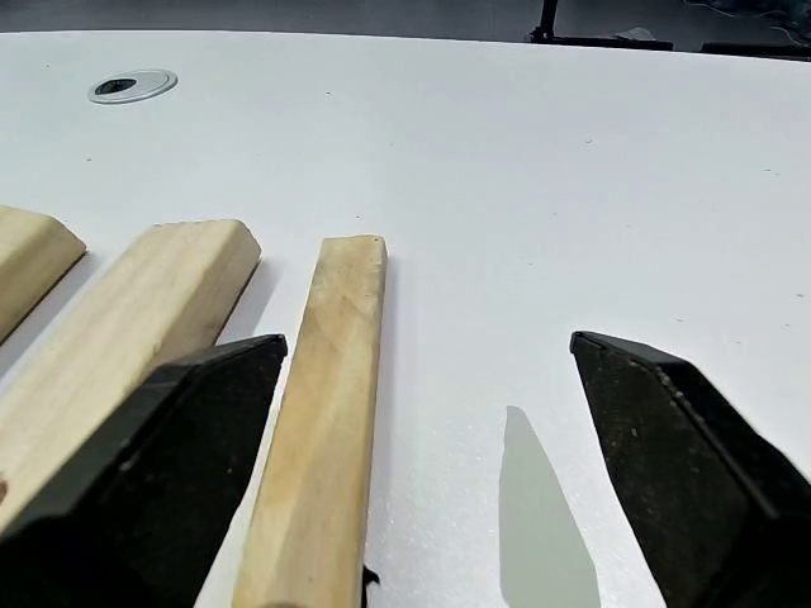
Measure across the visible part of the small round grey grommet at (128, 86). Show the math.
Actual size ≈ 6.3 cm
Opposite edges: (88, 95), (176, 77)
Size in pixels = sqrt((176 - 88)^2 + (95 - 77)^2) = 90 px
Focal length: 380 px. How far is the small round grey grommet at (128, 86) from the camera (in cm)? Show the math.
Depth = focal length * actual size / size in pixels = 380 * 6.3 / 90 = 26.6 cm
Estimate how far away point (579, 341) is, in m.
0.096
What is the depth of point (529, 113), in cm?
24.8
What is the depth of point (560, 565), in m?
0.096
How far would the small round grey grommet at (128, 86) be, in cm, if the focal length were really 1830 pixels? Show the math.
Depth = focal length * actual size / size in pixels = 1830 * 6.3 / 90 = 128.1 cm
